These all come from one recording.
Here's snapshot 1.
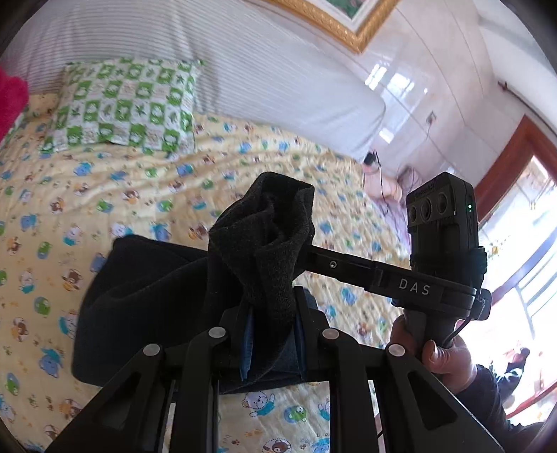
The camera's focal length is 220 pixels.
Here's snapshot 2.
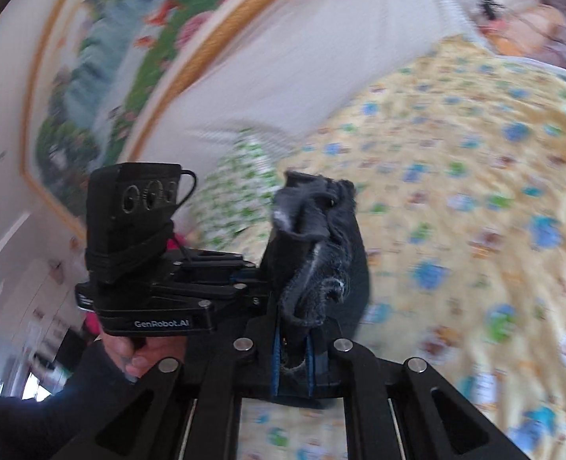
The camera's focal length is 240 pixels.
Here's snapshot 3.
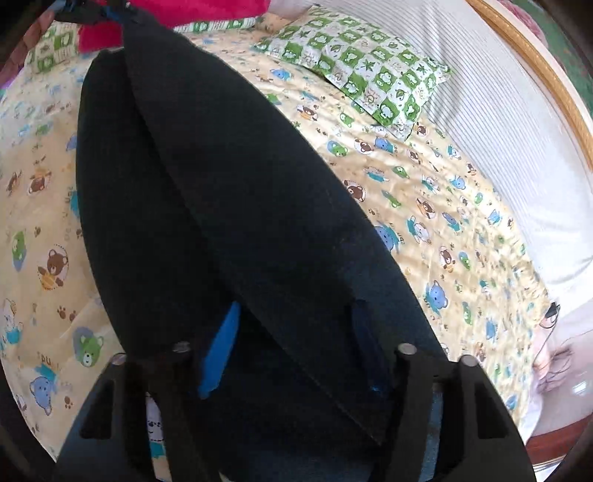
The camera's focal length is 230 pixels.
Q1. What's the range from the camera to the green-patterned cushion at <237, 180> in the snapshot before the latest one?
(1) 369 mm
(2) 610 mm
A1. 2

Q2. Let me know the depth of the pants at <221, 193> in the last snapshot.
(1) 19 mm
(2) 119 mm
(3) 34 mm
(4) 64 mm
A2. 2

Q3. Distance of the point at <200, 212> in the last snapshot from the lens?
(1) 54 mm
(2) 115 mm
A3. 2

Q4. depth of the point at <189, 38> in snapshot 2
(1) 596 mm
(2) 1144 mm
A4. 1

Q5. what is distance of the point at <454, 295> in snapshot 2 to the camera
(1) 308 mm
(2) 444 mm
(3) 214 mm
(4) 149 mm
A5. 4

